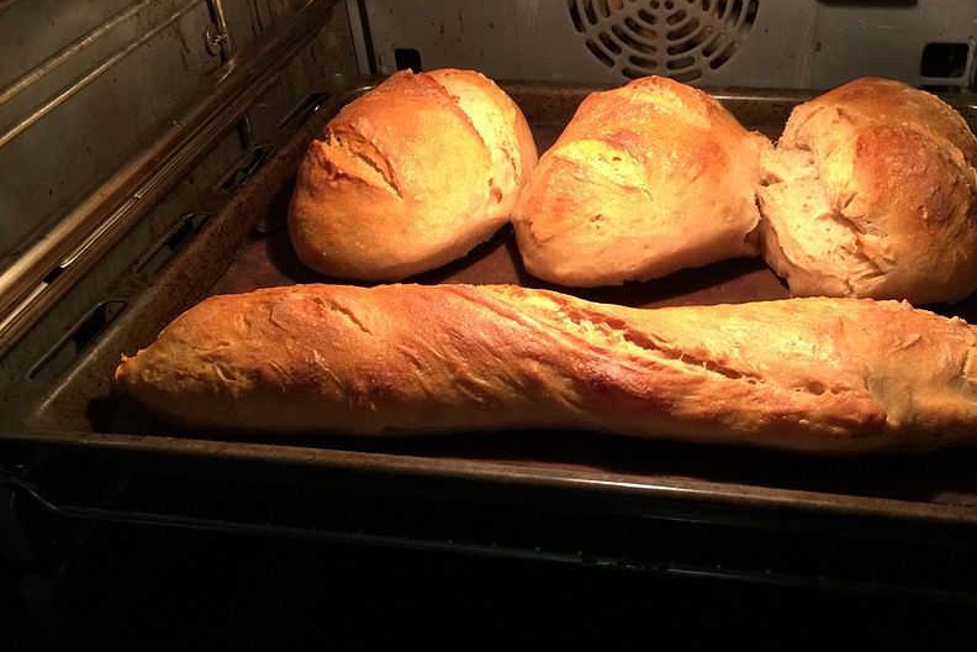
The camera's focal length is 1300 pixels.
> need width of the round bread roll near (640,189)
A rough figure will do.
roughly 12 cm
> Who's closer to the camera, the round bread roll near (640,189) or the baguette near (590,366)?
Closer: the baguette
